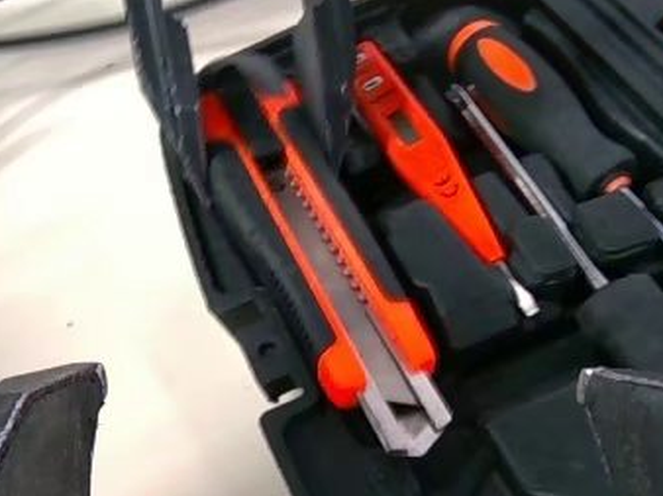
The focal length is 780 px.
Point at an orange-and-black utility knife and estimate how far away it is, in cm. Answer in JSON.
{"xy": [299, 232], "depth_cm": 21.3}
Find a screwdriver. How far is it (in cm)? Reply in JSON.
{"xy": [522, 91], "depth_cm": 23.1}
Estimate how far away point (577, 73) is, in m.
0.23
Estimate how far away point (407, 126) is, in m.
0.24
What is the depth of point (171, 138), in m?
0.22
